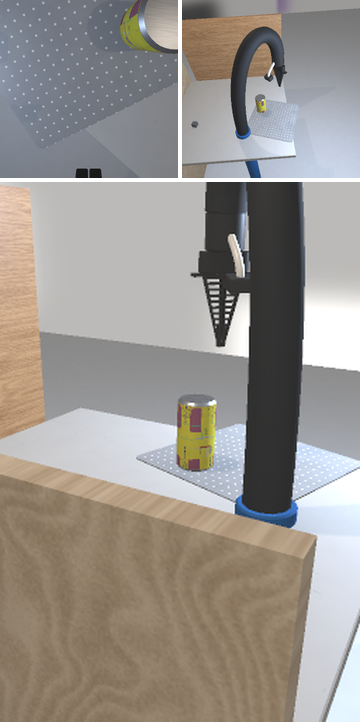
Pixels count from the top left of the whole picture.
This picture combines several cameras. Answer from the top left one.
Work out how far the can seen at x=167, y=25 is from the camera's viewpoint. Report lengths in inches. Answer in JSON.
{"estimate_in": 6.4}
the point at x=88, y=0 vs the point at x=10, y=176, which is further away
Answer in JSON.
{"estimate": "point at x=10, y=176"}
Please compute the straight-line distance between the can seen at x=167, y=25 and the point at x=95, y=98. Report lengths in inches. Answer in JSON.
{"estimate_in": 6.7}
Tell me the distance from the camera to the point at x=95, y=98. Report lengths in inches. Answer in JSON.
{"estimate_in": 12.0}
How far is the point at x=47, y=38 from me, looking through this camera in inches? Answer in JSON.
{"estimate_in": 11.2}
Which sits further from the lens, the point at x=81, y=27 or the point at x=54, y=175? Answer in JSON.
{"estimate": "point at x=54, y=175"}
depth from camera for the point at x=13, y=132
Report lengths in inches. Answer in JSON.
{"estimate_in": 45.1}
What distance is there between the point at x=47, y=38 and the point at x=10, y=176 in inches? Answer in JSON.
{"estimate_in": 48.2}
